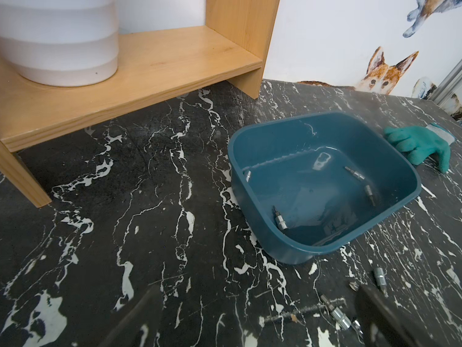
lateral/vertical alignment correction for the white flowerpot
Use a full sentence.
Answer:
The sideways and vertical offset from the gripper's axis to the white flowerpot is 17.3 cm to the left and 10.9 cm up.
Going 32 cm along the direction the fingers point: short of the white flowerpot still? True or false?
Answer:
False.
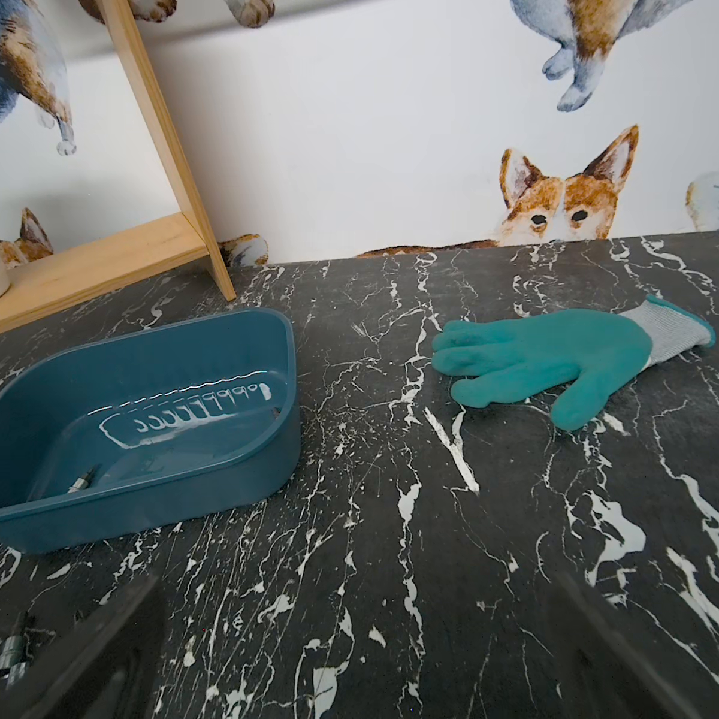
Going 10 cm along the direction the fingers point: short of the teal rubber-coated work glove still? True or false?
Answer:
True.
